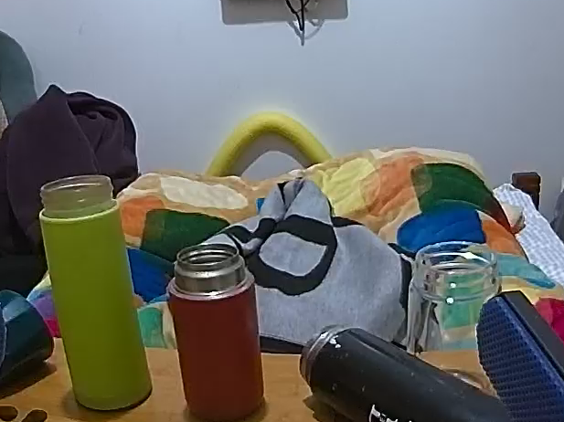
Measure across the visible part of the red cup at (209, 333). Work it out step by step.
Physical span ~ 5.7 cm
Edge pixels: (176, 337), (257, 329)
Span in pixels = sqrt((257 - 176)**2 + (337 - 329)**2) = 81 px
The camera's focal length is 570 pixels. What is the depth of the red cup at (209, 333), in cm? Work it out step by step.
Distance = focal length * physical span / span in pixels = 570 * 5.7 / 81 = 40.1 cm
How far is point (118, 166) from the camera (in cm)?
123.0
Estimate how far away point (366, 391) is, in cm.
33.1
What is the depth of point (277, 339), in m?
0.575
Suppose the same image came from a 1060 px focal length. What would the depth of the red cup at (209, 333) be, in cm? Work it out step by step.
Distance = focal length * physical span / span in pixels = 1060 * 5.7 / 81 = 74.6 cm
